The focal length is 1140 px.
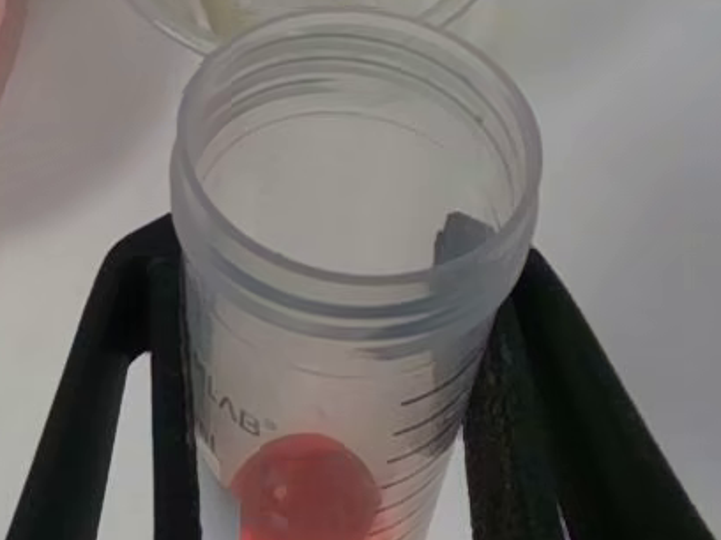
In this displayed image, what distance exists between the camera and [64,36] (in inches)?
11.96

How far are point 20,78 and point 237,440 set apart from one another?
21.6 centimetres

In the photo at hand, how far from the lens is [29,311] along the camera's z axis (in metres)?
0.306

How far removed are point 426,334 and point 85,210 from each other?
218mm

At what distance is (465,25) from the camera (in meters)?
0.298

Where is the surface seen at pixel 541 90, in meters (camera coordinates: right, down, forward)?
(0.045, -0.045, 0.299)

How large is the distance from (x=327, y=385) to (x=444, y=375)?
1.1 centimetres

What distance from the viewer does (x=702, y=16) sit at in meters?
0.297

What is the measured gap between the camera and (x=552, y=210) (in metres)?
0.300

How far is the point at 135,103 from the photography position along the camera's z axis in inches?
11.99

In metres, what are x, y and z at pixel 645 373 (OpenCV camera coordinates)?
(0.072, 0.027, 0.301)

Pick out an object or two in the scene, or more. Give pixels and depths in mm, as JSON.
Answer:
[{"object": "tube", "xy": [327, 447], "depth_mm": 114}]

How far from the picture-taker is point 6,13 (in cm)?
22.3

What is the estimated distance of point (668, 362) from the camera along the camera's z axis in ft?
0.988
